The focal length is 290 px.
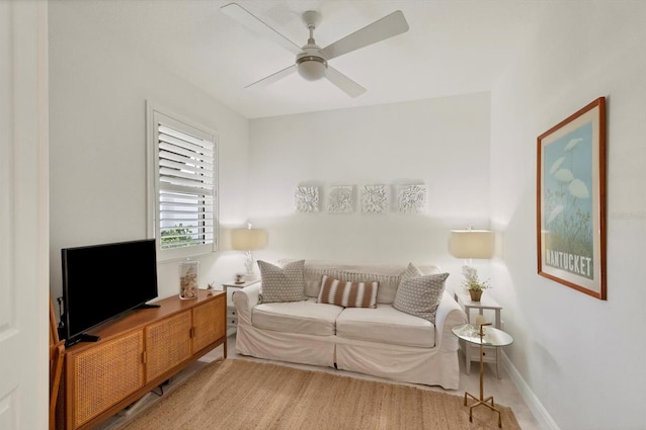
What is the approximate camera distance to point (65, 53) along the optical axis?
2.00 meters

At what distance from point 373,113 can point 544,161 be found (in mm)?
2104

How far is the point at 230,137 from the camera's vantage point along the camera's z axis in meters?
3.80

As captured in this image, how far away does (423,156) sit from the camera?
11.5 feet

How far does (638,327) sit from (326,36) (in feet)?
8.12

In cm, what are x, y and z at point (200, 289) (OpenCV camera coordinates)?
(-125, 77, 301)

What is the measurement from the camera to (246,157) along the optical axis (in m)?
4.15

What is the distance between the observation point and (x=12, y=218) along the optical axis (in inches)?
35.2

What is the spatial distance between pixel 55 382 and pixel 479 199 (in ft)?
12.4

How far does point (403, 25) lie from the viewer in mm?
1677

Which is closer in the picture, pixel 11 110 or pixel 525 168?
pixel 11 110

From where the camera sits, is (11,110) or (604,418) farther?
(604,418)

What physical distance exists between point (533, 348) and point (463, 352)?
0.81 meters

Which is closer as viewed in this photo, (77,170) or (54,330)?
(54,330)

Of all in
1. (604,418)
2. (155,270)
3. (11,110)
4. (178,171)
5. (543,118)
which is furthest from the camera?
(178,171)

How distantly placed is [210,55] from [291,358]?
284 cm

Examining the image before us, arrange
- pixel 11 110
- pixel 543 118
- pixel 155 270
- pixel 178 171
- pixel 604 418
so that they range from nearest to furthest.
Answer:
pixel 11 110
pixel 604 418
pixel 543 118
pixel 155 270
pixel 178 171

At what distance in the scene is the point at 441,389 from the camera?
2398 millimetres

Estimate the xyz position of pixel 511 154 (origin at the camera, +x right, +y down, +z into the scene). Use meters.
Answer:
(1.69, -0.54, 2.63)

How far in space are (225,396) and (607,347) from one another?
241 centimetres

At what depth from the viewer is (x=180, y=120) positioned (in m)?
2.97

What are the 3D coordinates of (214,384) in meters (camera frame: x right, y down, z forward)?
(-0.90, 1.41, 2.43)

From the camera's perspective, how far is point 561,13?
177cm
